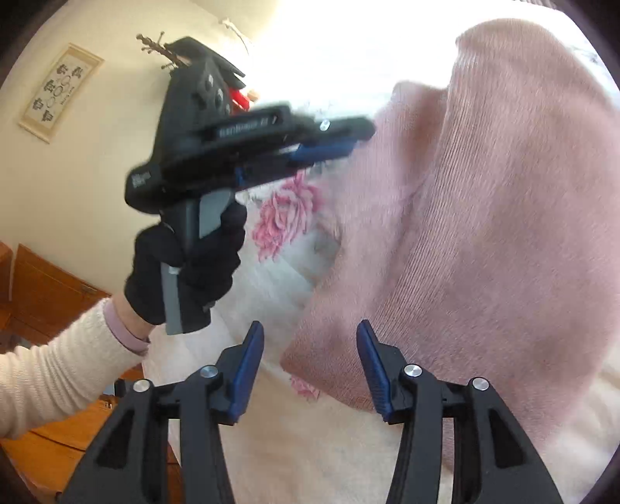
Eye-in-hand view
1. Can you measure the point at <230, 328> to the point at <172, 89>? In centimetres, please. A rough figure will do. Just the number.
26
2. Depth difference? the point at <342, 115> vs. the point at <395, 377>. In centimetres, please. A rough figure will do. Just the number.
19
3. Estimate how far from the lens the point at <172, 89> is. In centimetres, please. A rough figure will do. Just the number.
11
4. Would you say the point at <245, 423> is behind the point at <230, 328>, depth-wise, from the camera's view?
no
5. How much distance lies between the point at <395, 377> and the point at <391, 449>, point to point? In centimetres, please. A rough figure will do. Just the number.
11
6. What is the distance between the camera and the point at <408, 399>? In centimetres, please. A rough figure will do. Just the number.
7
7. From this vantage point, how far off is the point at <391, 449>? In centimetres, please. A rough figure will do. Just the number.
13
